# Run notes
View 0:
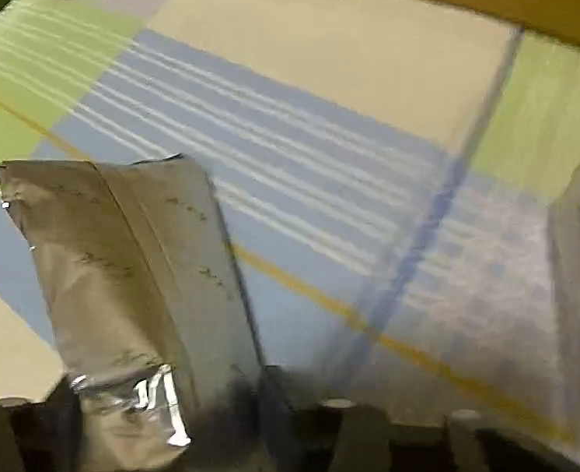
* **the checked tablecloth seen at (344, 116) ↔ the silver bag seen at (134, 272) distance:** 4.8 in.
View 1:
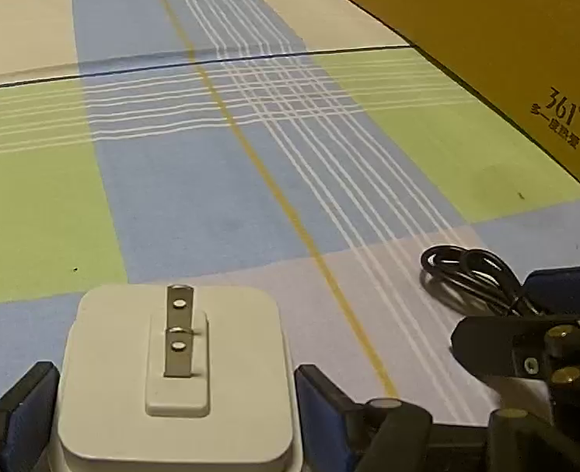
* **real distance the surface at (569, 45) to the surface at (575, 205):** 3.2 in.
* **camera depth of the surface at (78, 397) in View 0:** 4.7 in.
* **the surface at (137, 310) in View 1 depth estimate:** 5.7 in.
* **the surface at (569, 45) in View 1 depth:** 10.6 in.
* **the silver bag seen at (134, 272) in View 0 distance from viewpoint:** 5.7 in.
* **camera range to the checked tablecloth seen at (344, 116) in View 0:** 9.2 in.
